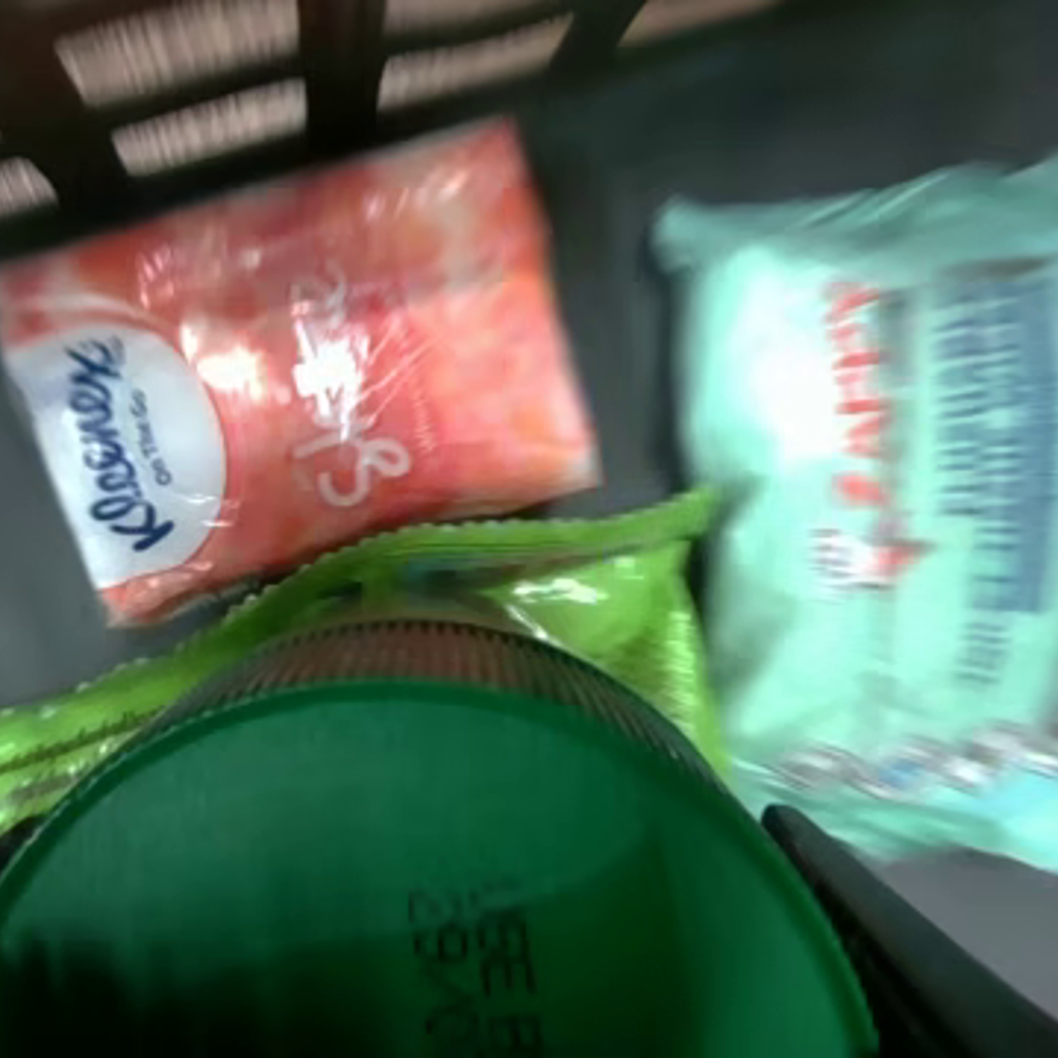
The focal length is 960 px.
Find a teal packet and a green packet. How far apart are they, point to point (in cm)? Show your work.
Teal packet: at (921, 336), depth: about 13.6 cm
Green packet: at (568, 577), depth: about 15.1 cm
Difference in the image plane: about 6.0 cm
Depth difference = 15.1 - 13.6 = 1.5 cm
Straight-line distance = sqrt(difference in the image plane^2 + depth difference^2) = sqrt(6.0^2 + 1.5^2) = 6.2 cm
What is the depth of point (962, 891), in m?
0.180
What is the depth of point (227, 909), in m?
0.065
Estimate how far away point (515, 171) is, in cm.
14.5
